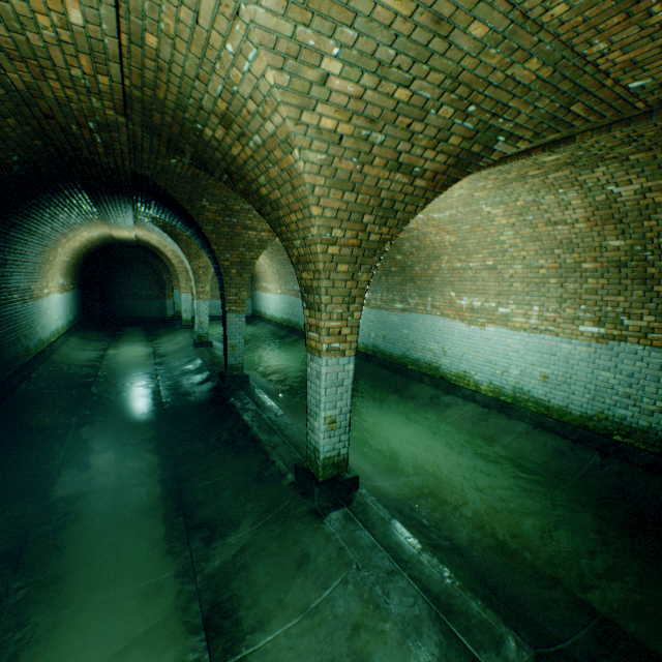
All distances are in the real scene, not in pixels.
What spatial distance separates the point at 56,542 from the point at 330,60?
567 centimetres

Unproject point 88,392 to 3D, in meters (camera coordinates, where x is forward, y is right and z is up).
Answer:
(8.61, -6.31, -1.60)

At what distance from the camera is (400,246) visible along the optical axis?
8.99 m

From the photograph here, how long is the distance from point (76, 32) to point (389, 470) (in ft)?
19.6

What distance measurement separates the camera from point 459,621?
8.86 ft

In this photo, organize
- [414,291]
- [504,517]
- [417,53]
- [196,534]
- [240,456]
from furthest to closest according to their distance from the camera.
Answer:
1. [414,291]
2. [240,456]
3. [504,517]
4. [196,534]
5. [417,53]

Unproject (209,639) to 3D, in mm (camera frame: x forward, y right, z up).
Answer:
(2826, -1038, -2636)

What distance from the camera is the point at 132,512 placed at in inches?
176

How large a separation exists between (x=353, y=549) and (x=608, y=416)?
5.11 meters

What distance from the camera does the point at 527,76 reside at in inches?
100.0

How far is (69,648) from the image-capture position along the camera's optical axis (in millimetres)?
2836

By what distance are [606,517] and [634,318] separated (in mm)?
3040

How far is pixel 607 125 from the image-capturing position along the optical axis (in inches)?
131

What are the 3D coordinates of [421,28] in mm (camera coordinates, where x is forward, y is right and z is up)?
(2076, 568, 1898)

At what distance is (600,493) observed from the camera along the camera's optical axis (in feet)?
16.3

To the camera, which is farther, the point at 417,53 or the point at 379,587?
the point at 379,587

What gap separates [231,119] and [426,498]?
5.17 meters

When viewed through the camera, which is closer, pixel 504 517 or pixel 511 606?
pixel 511 606

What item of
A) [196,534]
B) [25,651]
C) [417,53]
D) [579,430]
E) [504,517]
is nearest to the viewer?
[417,53]

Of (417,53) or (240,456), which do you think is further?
(240,456)

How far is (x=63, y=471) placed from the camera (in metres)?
5.34

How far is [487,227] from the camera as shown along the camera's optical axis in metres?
6.55

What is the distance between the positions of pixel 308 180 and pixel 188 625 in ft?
13.8
